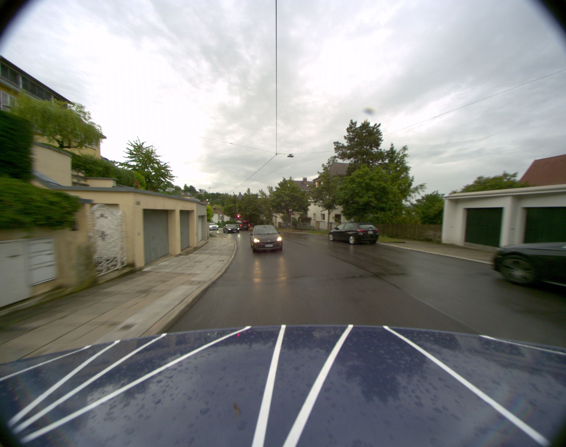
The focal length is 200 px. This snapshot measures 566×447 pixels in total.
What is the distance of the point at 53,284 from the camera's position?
3885mm

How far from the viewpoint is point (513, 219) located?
9.84 metres

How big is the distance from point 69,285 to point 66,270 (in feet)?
1.01

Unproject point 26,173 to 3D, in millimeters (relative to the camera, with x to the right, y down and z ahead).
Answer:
(-5108, -1030, 3946)

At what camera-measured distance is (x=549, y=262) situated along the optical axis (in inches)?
154

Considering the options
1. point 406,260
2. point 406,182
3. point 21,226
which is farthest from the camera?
point 406,182

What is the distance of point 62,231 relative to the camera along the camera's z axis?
3.94m

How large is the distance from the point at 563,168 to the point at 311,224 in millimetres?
29667

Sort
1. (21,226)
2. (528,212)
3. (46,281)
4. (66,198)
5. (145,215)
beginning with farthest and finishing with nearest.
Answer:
(528,212)
(145,215)
(66,198)
(46,281)
(21,226)

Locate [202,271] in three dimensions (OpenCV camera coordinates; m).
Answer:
(-2.94, 1.65, 7.14)

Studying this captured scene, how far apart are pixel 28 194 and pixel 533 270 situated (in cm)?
979

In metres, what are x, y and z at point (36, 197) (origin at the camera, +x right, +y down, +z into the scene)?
(-4.55, -0.52, 3.66)

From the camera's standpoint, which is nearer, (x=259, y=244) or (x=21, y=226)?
(x=21, y=226)

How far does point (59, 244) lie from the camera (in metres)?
4.01

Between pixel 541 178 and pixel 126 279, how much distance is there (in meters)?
34.8

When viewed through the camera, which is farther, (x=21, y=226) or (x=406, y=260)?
(x=406, y=260)

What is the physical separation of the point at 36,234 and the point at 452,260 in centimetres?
1242

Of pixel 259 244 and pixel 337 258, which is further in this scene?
pixel 259 244

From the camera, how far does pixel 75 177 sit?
34.6 feet

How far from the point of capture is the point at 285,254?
1032 cm

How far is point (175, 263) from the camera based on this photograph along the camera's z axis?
8.07 metres

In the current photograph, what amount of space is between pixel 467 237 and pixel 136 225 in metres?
17.2

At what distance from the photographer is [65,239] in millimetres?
4123
